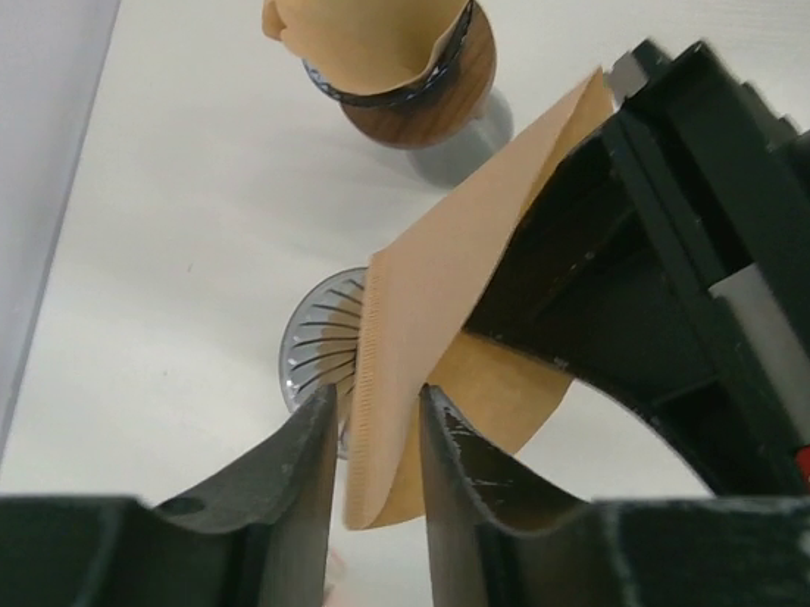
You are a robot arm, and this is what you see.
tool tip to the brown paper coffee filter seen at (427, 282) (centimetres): 4.2
